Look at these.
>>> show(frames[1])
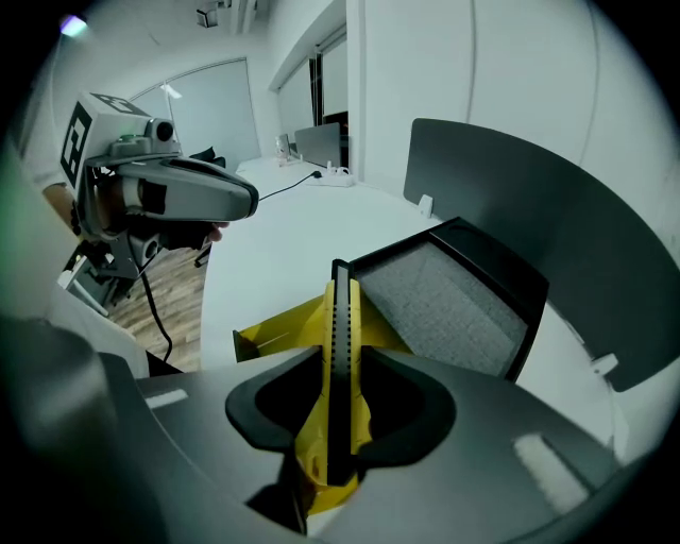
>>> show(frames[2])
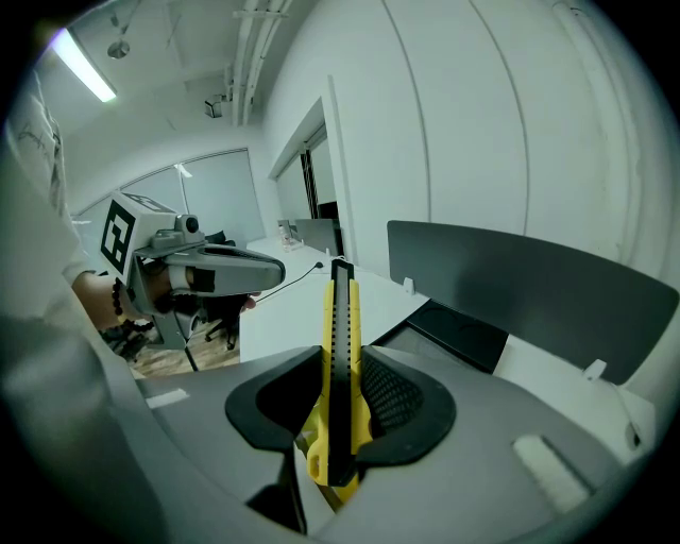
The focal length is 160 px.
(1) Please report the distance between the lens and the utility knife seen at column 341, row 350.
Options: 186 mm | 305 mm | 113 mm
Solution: 113 mm
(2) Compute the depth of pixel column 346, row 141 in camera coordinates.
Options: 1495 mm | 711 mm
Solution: 711 mm
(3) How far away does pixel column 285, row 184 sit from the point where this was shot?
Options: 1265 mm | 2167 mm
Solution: 2167 mm
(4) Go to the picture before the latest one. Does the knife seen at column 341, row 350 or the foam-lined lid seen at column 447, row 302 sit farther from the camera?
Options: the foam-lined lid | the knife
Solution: the foam-lined lid
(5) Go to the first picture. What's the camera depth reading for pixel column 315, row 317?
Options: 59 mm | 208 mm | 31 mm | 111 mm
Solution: 208 mm
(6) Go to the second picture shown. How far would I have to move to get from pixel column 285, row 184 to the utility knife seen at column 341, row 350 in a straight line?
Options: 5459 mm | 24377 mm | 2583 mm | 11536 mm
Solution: 2583 mm
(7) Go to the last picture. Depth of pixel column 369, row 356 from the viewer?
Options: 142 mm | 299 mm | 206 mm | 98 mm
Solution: 98 mm
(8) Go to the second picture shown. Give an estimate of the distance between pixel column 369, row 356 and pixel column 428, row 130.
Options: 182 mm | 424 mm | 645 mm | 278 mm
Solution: 645 mm
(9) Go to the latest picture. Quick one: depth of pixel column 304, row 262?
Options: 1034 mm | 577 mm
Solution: 1034 mm
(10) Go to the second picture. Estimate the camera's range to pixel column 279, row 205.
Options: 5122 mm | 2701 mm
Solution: 2701 mm
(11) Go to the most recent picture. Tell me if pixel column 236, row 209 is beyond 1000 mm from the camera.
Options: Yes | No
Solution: Yes
